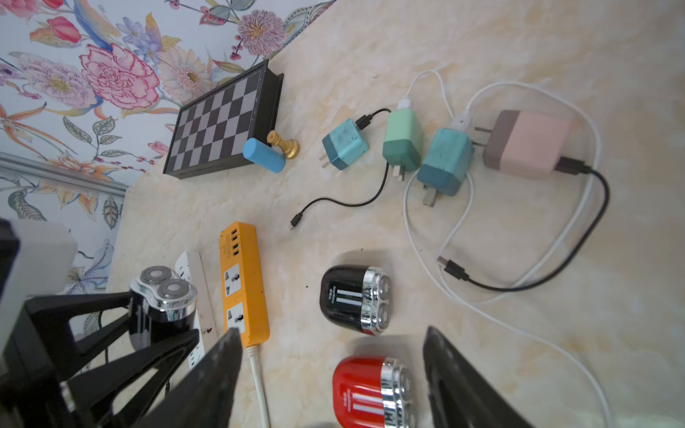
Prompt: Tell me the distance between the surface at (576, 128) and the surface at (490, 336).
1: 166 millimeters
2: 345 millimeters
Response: 1

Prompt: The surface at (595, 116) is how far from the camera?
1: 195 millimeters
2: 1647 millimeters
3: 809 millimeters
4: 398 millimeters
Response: 1

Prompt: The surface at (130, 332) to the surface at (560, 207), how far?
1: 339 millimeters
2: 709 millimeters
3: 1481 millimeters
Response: 1

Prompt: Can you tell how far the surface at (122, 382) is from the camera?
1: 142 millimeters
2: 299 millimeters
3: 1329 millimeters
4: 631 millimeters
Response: 1

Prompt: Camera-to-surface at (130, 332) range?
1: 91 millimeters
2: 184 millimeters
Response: 2

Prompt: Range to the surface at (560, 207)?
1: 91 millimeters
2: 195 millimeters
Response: 2

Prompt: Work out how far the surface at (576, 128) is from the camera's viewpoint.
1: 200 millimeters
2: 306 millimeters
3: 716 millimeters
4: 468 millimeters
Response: 1

